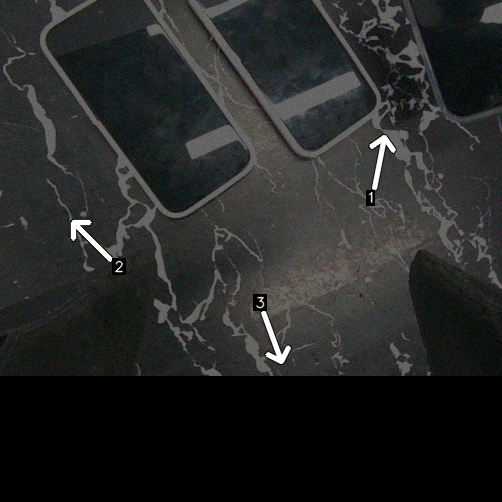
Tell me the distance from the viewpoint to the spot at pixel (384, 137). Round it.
12 inches

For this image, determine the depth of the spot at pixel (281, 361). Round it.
12 inches

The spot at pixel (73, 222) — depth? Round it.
11 inches

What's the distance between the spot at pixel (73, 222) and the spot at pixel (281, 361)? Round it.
7 inches

